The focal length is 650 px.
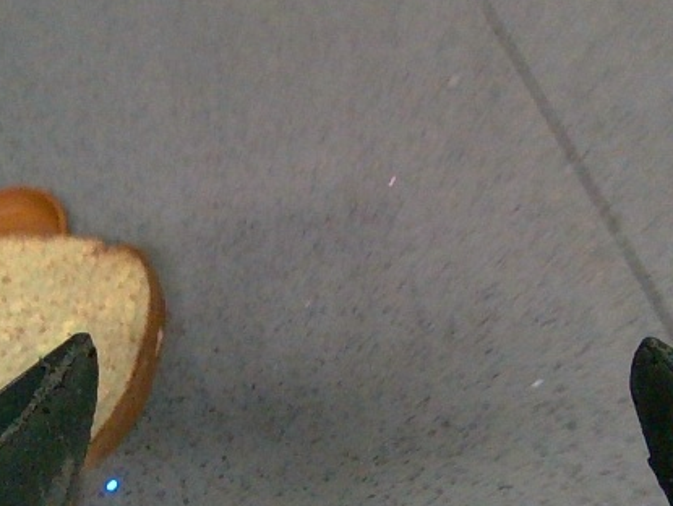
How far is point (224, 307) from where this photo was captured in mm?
320

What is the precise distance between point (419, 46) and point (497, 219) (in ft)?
0.480

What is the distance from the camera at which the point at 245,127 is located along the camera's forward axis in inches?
15.23

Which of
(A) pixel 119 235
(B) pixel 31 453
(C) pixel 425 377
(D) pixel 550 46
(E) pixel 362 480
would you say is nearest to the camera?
(B) pixel 31 453

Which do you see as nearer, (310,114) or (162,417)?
(162,417)

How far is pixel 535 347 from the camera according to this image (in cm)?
30.8

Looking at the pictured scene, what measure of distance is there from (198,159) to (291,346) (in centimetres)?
13.2

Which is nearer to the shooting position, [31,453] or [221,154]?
[31,453]

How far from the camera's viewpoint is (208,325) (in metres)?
0.314

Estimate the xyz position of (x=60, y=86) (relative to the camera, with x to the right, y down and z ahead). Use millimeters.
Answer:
(-181, -109, 410)

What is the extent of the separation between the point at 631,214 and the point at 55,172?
0.323 m

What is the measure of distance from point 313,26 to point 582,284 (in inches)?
9.79

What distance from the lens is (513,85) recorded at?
0.405 meters

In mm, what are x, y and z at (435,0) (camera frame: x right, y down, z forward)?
(71, -181, 453)

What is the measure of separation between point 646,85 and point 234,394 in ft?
1.026

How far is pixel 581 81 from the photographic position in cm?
40.6

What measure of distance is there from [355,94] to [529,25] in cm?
13.8

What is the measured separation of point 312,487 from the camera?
27.4 cm

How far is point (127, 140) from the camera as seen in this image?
1.254ft

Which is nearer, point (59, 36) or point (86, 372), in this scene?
point (86, 372)

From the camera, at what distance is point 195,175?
0.366m

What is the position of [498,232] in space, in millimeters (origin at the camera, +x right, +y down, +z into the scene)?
(85, -11, 343)

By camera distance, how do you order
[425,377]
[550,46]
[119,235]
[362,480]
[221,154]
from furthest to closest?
1. [550,46]
2. [221,154]
3. [119,235]
4. [425,377]
5. [362,480]
